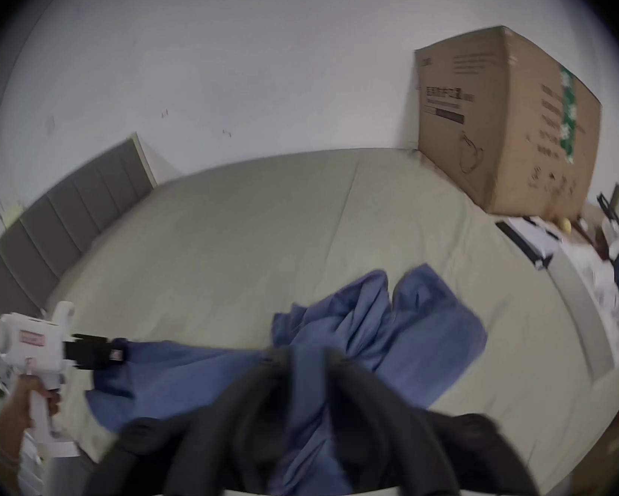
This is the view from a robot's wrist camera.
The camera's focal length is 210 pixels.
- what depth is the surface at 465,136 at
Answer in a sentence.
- I'd estimate 472 mm.
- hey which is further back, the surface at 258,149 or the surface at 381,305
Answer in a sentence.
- The surface at 258,149 is more distant.
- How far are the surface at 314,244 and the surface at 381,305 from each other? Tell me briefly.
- Around 184 mm.
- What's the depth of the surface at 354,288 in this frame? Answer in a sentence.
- I'd estimate 265 mm.
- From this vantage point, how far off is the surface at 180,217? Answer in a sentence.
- The depth is 579 mm.
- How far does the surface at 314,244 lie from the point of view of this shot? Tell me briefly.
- Around 389 mm.
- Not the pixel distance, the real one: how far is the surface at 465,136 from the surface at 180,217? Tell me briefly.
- roughly 905 mm
